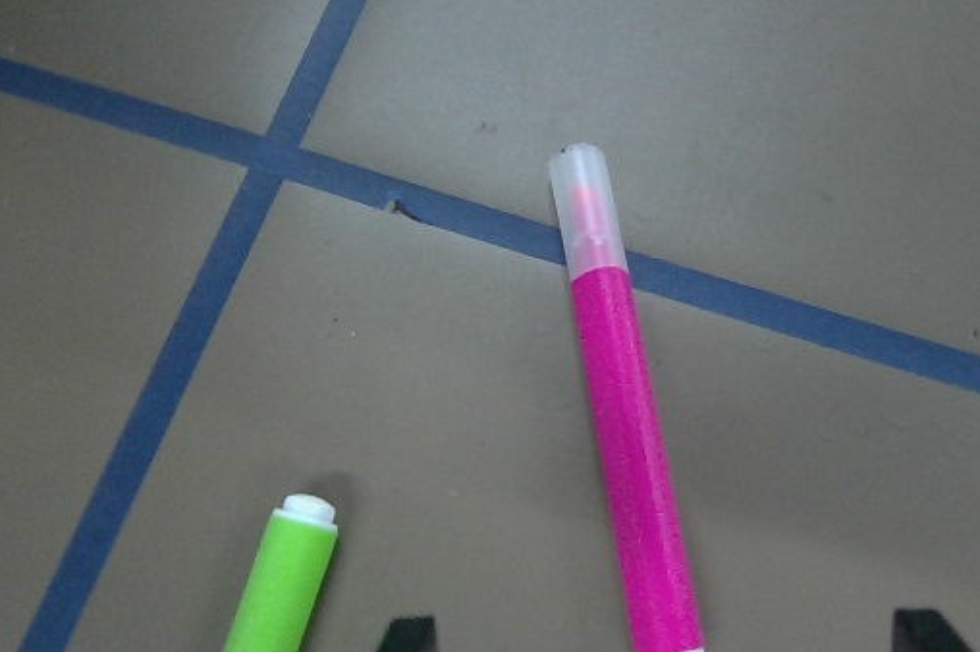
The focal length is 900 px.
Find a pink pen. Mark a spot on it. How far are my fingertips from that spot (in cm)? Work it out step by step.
Where the fingertips would meet: at (660, 649), depth ~ 16.0 cm
Pink pen: at (660, 597), depth ~ 20.5 cm
Forward = object depth - fingertip depth = 20.5 - 16.0 = 4.5 cm
Right of the fingertips ~ 0.3 cm
Down from the fingertips ~ 0.4 cm
Total distance = sqrt(forward**2 + right**2 + down**2) = sqrt(4.5**2 + 0.3**2 + 0.4**2) = 4.5 cm
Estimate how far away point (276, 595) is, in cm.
20.1
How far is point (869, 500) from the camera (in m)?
0.223
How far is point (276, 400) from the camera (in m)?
0.226
